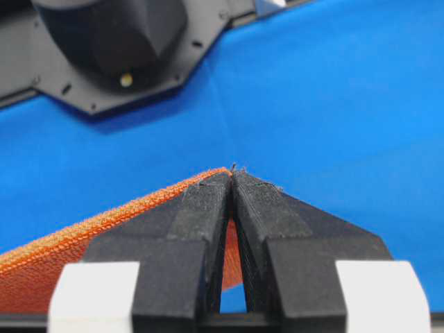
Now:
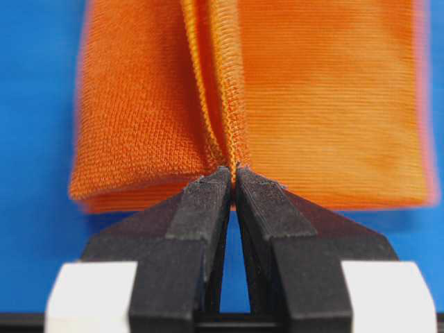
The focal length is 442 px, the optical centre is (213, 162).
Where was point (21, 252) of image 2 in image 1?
out of view
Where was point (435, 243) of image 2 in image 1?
out of view
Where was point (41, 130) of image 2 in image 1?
out of view
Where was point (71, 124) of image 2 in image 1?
out of view
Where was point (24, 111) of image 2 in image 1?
out of view
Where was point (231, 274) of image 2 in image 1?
out of view
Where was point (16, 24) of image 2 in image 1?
out of view
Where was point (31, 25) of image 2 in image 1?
out of view
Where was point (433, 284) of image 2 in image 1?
out of view
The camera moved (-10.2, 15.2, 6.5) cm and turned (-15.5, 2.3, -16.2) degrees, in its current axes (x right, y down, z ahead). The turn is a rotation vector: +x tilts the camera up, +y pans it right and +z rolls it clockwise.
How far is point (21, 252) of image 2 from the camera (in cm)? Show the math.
Same point in image 1: out of view, so can't triangulate
Depth ≈ 21.4 cm
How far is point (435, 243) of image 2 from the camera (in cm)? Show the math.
Same point in image 1: out of view, so can't triangulate
Depth ≈ 20.0 cm
